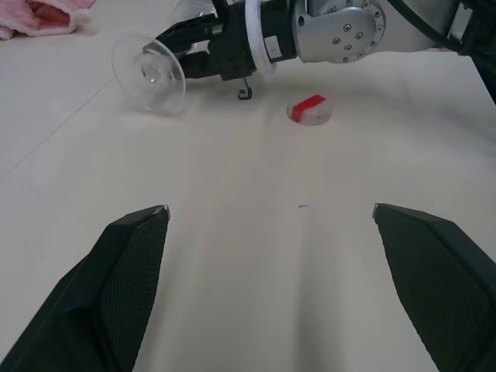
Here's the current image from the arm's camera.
The photo places the red-and-white cap at pixel 309,109 at a depth of 0.266 m.
The width across the red-and-white cap at pixel 309,109 works out to 0.024 m.
The estimate for the length of the red-and-white cap at pixel 309,109 is 0.039 m.
